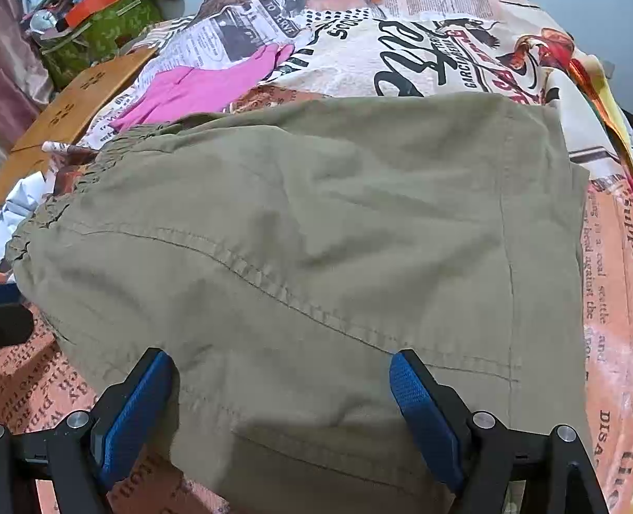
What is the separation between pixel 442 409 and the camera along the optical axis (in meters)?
0.074

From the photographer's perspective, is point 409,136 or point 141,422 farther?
point 409,136

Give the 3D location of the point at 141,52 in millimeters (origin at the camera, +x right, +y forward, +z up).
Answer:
(-434, 622, 549)

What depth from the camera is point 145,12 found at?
1090mm

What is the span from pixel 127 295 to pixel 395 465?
0.119 meters

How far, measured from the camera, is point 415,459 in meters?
0.087

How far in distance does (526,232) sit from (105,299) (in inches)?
9.41

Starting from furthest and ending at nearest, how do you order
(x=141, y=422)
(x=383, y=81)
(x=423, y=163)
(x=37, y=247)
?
(x=383, y=81) → (x=423, y=163) → (x=37, y=247) → (x=141, y=422)

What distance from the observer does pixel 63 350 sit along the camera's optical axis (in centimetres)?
10.1

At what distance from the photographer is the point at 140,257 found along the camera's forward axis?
0.123 m

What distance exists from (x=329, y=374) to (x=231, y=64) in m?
0.531

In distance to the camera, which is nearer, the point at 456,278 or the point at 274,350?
the point at 274,350

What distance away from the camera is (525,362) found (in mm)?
121

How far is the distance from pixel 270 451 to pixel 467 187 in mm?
193

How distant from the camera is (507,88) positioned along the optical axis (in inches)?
10.26

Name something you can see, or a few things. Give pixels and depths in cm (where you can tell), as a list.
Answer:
- newspaper-print bedspread (625, 344)
- folded pink garment (194, 89): 39.3 cm
- wooden board (80, 94): 56.3 cm

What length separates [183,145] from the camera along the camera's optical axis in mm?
185

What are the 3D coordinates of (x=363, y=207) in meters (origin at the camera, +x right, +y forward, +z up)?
(0.024, 0.163, 0.025)
